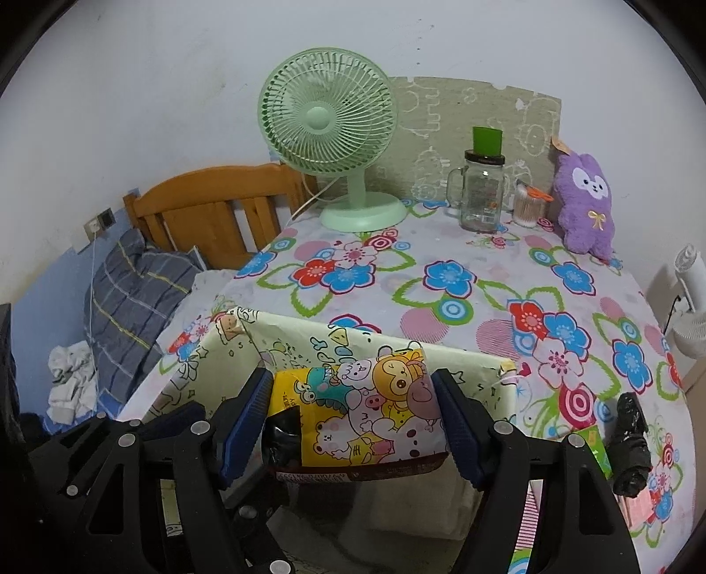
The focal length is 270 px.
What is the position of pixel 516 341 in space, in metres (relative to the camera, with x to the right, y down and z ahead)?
(0.179, 0.042, 0.254)

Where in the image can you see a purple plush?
[585,203]

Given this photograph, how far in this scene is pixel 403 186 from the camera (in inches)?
22.40

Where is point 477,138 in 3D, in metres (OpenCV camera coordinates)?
(0.206, -0.266, 0.347)

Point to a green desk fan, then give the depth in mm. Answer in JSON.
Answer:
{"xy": [327, 119], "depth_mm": 313}

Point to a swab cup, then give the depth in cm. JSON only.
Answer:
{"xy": [527, 205], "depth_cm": 42.0}

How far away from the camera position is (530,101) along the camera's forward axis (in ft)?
1.105

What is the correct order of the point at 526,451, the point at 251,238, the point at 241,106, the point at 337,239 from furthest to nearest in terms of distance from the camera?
the point at 251,238 → the point at 241,106 → the point at 337,239 → the point at 526,451

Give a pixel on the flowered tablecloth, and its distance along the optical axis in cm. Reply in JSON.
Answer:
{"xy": [441, 274], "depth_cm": 35.6}

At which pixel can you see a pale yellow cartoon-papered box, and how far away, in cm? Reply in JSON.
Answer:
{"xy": [309, 340], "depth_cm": 17.1}

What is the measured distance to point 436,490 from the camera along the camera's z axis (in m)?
0.156

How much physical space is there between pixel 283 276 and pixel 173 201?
2.373 ft

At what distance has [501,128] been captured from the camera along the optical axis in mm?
404

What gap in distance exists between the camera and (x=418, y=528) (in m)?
0.134

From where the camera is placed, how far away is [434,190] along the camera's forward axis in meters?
0.550

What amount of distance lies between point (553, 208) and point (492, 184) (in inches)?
8.35

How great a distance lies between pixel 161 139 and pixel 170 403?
3.168 ft

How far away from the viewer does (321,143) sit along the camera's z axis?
34.6 cm

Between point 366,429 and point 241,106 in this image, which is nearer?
point 366,429

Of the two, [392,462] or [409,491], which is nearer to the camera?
[392,462]

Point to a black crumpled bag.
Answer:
(631, 442)

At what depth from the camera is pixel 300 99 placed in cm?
30.0

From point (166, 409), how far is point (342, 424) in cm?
12.1
